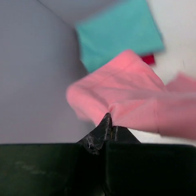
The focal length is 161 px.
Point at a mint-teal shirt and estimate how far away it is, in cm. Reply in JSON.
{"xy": [116, 36], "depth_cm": 52.3}
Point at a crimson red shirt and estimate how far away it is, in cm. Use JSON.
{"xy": [148, 60], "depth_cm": 52.2}
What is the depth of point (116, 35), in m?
0.526
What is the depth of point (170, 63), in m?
0.498
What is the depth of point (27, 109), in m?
0.361
